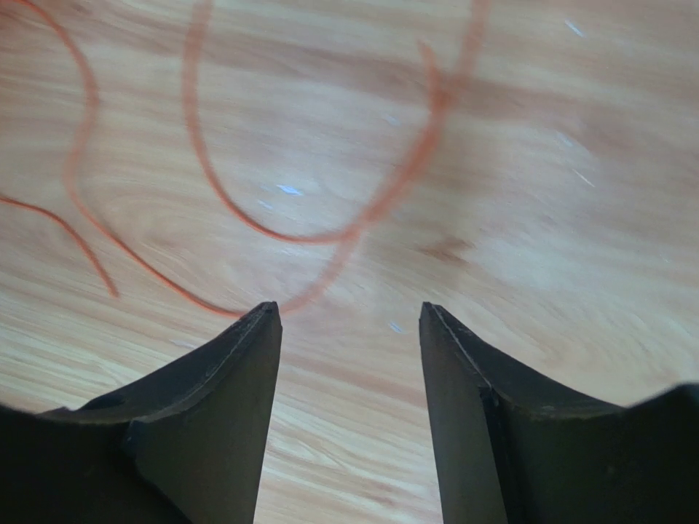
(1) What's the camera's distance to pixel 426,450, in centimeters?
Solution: 23.7 centimeters
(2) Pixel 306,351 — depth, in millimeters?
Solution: 234 millimeters
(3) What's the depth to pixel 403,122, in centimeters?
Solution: 19.3 centimeters
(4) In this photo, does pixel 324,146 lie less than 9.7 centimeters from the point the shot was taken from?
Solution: nope
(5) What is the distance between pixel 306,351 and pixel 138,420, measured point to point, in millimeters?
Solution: 180 millimeters
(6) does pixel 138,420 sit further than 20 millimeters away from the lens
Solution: yep
